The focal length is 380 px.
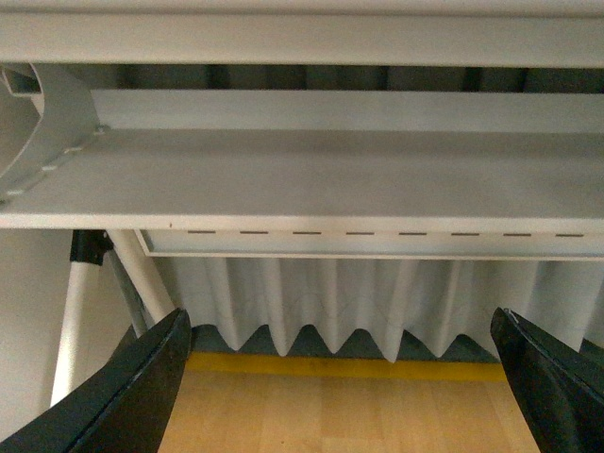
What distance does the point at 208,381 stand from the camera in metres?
0.80

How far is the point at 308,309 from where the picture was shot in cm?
80.5

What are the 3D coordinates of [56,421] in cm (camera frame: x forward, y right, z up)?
(6.2, -4.1, -3.2)

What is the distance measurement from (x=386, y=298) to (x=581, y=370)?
28.40 inches

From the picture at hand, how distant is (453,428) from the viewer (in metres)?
0.71

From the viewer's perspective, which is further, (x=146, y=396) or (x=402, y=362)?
(x=402, y=362)

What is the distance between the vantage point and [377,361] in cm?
84.3

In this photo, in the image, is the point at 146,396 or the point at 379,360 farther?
the point at 379,360

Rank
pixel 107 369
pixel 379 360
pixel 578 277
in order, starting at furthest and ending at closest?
pixel 379 360, pixel 578 277, pixel 107 369

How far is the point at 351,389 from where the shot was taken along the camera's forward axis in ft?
2.60

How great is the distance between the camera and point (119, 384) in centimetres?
7.0

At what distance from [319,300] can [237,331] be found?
191 mm

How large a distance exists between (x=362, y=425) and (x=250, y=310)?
12.57 inches

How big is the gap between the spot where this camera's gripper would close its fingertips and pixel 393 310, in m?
0.70

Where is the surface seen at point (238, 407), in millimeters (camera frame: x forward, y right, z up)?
(754, -128, -353)

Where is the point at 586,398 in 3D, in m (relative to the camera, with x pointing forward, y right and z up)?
(0.069, 0.053, -0.031)

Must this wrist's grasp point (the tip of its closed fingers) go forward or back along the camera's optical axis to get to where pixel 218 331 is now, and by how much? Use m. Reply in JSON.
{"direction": "forward", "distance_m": 0.739}

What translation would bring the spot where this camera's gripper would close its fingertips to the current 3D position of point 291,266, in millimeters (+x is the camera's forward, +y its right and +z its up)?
(671, -30, -49)

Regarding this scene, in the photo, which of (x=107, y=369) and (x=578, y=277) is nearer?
(x=107, y=369)

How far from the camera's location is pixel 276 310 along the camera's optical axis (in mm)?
774

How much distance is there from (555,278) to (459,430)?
358 millimetres

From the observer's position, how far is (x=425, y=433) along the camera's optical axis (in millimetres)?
703

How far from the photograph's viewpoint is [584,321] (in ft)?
2.38

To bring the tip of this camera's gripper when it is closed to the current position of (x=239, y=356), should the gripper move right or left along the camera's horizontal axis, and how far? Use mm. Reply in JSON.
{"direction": "left", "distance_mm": 151}

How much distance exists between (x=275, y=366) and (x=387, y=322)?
27.0 centimetres

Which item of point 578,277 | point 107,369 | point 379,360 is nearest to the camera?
point 107,369

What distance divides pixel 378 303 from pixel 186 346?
0.71 metres
